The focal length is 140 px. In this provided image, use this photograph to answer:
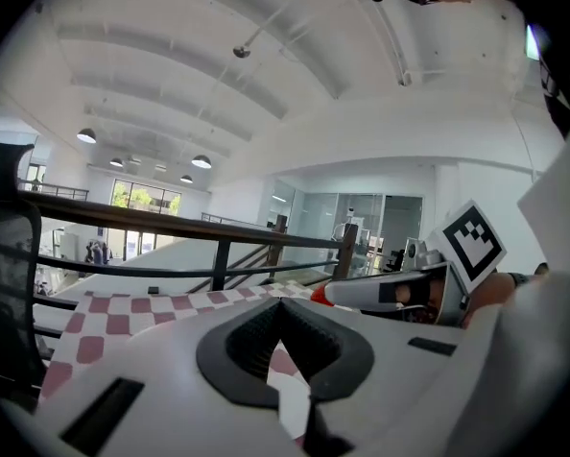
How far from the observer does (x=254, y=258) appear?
2553 millimetres

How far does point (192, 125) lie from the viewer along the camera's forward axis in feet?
11.53

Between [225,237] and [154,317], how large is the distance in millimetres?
409

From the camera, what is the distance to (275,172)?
10.176 feet

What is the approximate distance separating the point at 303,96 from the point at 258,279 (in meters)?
3.83

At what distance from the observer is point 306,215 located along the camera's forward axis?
4.90 meters

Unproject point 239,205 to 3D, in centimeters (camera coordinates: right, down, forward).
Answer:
(-146.0, -72.8, 448.3)

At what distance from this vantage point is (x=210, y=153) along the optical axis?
197.53 inches

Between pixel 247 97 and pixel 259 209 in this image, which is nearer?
pixel 247 97

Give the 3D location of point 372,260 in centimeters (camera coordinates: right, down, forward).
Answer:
(224.7, 81.9, 335.9)

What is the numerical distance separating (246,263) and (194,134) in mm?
4925

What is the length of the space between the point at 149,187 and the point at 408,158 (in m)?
8.12

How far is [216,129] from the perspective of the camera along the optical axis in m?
3.74

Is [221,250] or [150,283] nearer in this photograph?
[221,250]

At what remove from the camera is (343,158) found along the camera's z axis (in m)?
1.98

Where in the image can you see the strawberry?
[321,295]

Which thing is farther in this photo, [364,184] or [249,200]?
[249,200]

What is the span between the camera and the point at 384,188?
3160mm
